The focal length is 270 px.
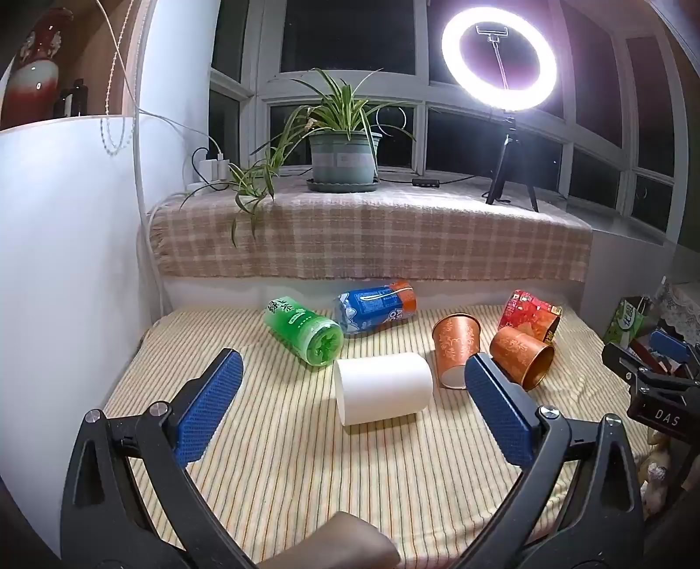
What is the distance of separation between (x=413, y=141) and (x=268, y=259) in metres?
0.928

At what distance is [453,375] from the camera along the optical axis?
30.0 centimetres

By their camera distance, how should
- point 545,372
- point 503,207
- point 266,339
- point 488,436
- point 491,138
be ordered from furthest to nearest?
point 491,138 → point 503,207 → point 266,339 → point 545,372 → point 488,436

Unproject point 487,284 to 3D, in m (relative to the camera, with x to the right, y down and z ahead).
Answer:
(0.265, 0.013, 0.475)

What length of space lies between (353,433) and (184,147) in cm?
67.3

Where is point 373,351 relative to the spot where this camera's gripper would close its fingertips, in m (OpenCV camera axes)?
(0.034, 0.074, 0.254)

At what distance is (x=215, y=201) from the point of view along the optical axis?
423 mm

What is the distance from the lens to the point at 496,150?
103.6 cm

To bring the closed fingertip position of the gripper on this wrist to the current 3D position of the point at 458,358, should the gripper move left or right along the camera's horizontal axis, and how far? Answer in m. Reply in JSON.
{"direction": "right", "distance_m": 0.131}

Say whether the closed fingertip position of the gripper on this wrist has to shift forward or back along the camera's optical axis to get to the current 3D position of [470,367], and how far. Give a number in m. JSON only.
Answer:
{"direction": "back", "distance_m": 0.033}

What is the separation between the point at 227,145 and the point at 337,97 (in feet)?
2.335

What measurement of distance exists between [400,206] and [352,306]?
0.174m

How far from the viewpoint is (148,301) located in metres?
0.434

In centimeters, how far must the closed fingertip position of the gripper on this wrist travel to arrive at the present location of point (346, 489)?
17.8

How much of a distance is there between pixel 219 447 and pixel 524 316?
0.447m

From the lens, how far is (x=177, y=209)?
40.6 centimetres

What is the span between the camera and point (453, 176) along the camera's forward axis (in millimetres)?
1087

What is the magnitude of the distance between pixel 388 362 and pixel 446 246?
25.5 cm

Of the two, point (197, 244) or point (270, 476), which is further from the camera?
point (197, 244)

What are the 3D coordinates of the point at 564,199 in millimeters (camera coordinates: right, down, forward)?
(1157, -421, 1067)

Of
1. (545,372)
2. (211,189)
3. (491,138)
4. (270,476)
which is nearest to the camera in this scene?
(270,476)

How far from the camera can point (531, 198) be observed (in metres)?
0.458

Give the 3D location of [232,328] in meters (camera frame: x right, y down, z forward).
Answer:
(-0.199, 0.086, 0.420)

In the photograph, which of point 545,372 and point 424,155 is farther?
point 424,155

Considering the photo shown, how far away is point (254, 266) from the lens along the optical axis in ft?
1.471

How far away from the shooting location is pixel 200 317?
445mm

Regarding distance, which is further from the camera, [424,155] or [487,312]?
[424,155]
